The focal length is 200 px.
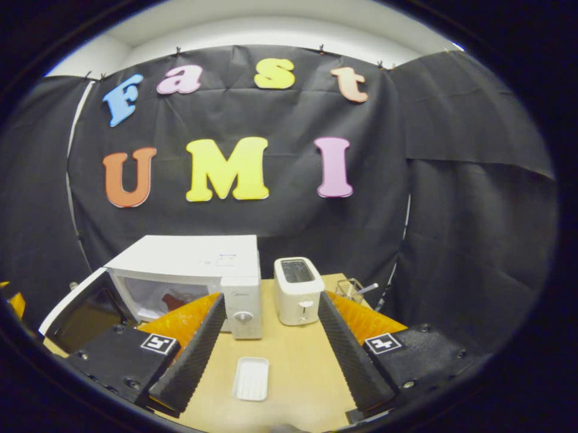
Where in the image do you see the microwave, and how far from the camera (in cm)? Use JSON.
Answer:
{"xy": [196, 259], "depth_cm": 42.7}

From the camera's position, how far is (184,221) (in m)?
0.77

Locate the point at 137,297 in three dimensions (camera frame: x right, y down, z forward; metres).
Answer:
(-0.450, 0.283, 0.396)

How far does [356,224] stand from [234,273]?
0.70 meters

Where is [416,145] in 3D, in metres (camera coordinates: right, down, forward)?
(0.701, -0.427, 0.796)

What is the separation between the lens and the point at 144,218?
696 millimetres

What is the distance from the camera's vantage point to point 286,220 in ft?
2.79

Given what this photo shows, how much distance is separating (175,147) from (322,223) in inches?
30.69

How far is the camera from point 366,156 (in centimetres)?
86.3

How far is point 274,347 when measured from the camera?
0.41 meters

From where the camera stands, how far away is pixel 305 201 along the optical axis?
848mm

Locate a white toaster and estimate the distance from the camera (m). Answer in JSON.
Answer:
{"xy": [298, 290], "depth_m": 0.470}

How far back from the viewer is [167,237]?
549mm

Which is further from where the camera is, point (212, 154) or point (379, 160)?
point (379, 160)

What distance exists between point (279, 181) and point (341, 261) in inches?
21.49

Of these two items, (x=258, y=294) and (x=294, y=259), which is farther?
(x=294, y=259)

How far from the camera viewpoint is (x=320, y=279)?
52.7cm

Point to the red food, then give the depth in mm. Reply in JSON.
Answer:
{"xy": [174, 300], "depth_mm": 467}

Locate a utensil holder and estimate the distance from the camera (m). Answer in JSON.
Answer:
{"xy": [350, 288], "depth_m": 0.610}

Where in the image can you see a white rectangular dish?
(251, 377)

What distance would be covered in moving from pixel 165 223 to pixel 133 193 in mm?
226

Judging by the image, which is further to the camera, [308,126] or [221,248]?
[308,126]
